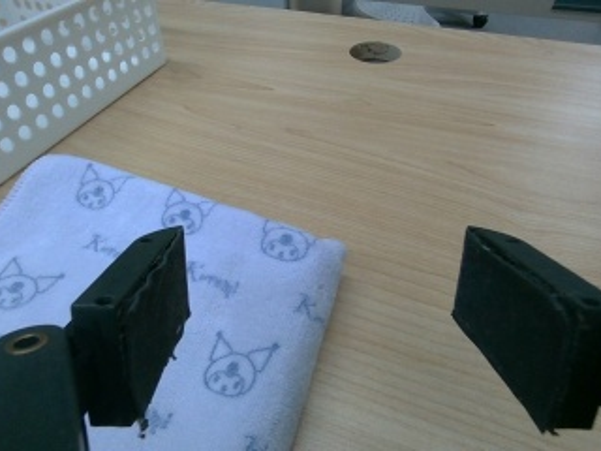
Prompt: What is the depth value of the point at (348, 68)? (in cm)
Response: Around 37.0 cm

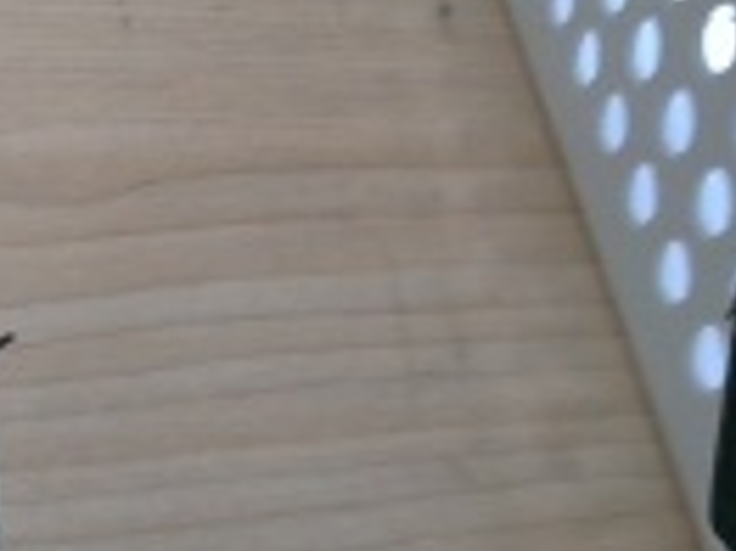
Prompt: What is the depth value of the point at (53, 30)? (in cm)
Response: Around 22.6 cm

